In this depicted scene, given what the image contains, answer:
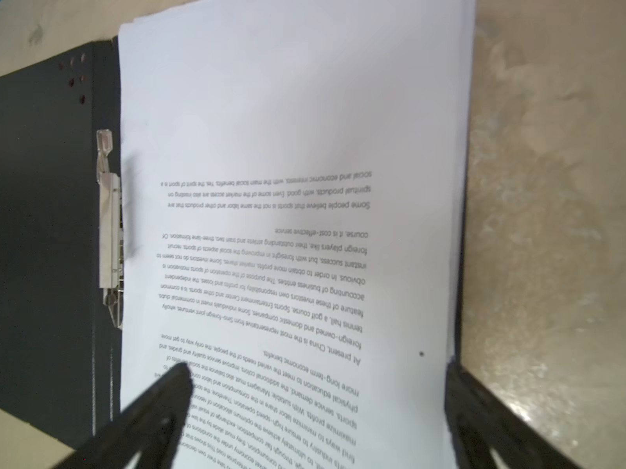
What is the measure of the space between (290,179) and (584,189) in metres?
0.132

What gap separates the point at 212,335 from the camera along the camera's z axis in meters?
0.169

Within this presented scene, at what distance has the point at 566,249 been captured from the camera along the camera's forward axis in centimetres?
10.8

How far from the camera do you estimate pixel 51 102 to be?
0.230 metres

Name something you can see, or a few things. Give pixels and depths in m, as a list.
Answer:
- metal clip (110, 231): 0.172 m

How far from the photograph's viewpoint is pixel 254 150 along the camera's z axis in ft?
0.520

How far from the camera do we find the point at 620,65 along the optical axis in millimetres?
101

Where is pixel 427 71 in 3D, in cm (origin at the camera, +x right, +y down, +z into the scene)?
(5.4, -7.2, 12.4)

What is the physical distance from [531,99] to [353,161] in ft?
0.259

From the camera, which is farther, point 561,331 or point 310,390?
point 310,390

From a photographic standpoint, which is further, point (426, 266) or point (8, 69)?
point (8, 69)

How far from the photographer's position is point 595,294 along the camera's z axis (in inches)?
4.13

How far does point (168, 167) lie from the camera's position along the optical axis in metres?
0.182

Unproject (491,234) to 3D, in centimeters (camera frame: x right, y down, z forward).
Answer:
(8.0, 0.0, 11.7)

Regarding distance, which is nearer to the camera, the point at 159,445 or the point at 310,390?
the point at 159,445

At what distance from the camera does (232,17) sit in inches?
6.36

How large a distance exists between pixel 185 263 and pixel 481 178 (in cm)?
17.5

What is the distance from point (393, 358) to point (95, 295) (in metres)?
0.227
